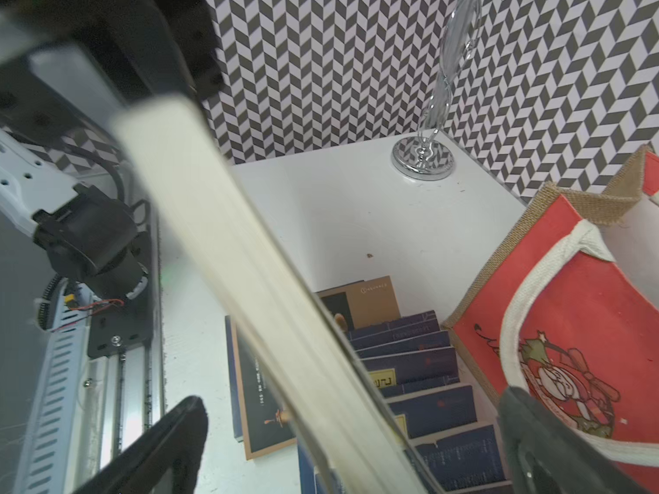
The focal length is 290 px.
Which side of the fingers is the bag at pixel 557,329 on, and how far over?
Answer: 20.2 cm right
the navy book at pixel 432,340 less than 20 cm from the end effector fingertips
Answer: No
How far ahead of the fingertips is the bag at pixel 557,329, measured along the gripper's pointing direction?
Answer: 13.6 cm
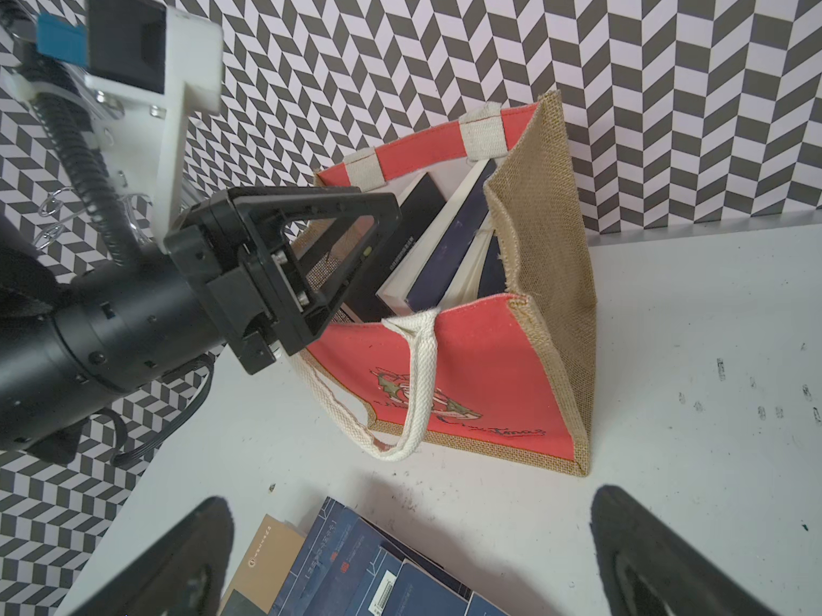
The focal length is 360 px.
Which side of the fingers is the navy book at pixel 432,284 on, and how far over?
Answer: 3.8 cm right
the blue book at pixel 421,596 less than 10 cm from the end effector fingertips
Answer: No
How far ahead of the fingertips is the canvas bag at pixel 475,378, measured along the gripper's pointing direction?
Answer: 13.6 cm
